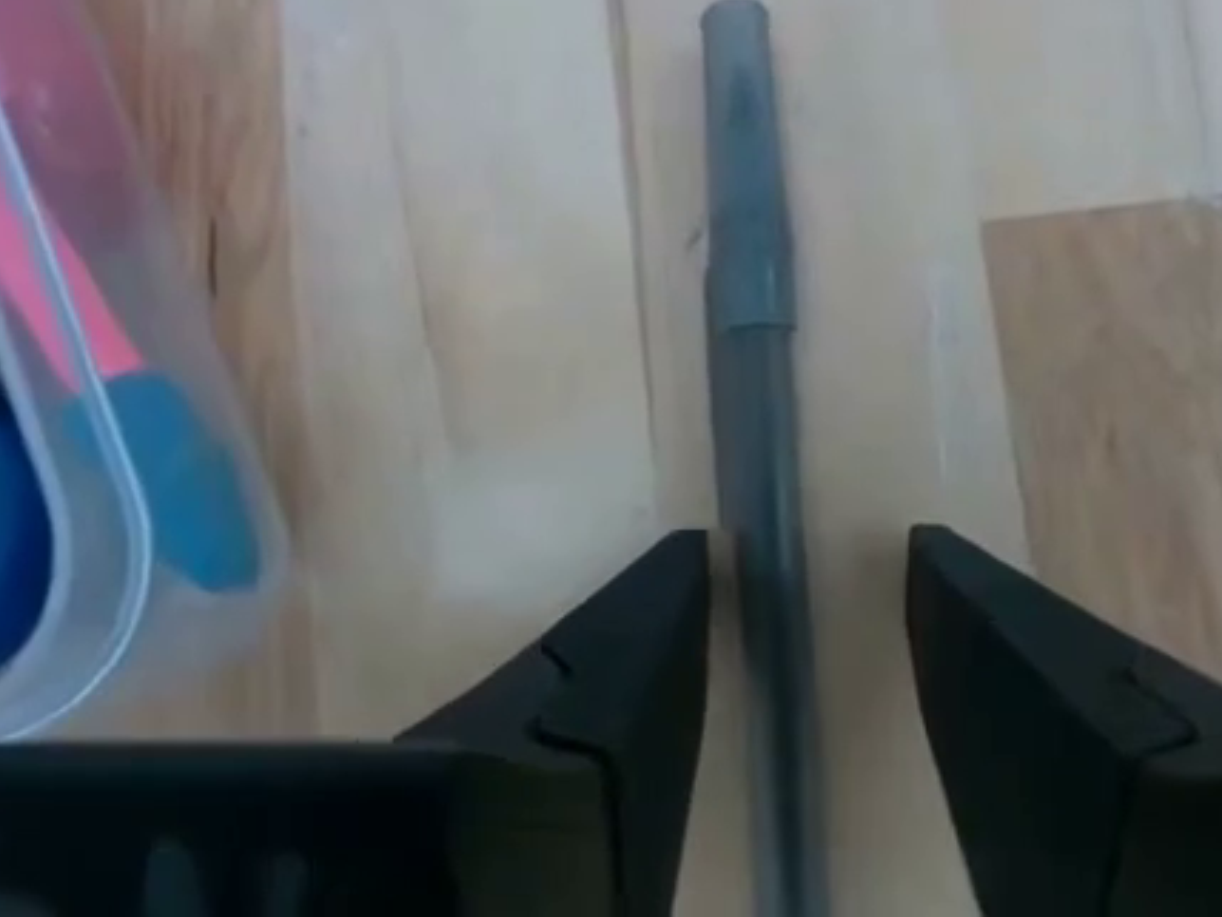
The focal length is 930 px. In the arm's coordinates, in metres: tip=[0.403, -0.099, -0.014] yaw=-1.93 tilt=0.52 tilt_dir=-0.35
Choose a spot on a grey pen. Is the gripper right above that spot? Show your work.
Grey pen: at (747, 320)
Where the gripper would land: (815, 574)
Offset right in the image ≈ -0.008 m
Offset up in the image ≈ 0.027 m
Image right, in the arm's axes = (cos(yaw), sin(yaw)) = (cos(-1.93), sin(-1.93)) = (-0.352, -0.936)
Image up, in the arm's axes = (-sin(yaw), cos(yaw)) = (0.936, -0.352)
Move = offset right * image right + offset up * image up = -0.008 * (-0.352, -0.936) + 0.027 * (0.936, -0.352) = (0.028, -0.002) m
Target = tip + move = (0.403, -0.099) + (0.028, -0.002) = (0.431, -0.101) m
Distance to move = sqrt(0.028^2 + (-0.002)^2) = 0.028 m
Lined up (within 0.02 m)? 0.028 >= 0.02, so no
